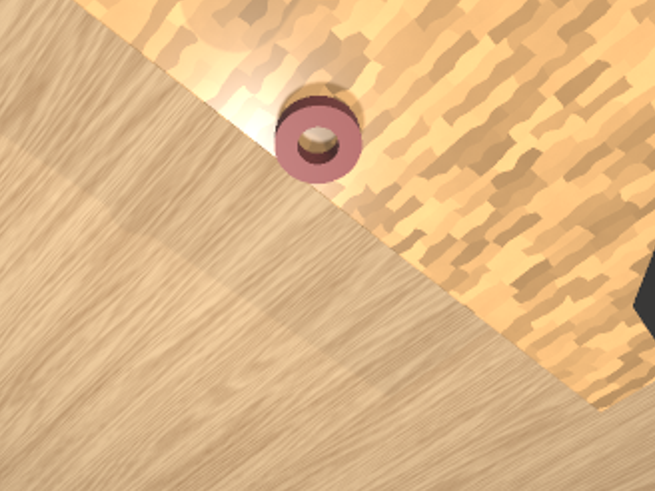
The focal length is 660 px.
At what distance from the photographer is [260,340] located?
1462 millimetres

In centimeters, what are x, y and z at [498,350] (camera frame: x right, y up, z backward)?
(36.7, -22.4, -149.9)

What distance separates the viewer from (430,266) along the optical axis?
596mm

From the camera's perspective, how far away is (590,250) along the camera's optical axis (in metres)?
0.591

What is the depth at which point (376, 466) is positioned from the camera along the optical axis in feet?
5.648

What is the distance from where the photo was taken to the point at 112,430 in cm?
162.2

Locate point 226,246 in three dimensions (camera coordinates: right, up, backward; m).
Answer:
(-0.202, -0.001, -1.312)

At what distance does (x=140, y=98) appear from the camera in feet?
3.676

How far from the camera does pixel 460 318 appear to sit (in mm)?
1442

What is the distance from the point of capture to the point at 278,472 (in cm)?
172.8

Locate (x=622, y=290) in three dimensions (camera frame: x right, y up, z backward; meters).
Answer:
(0.260, -0.038, -0.619)

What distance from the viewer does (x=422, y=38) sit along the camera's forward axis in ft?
1.557

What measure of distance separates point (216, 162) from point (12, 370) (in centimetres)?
74.1
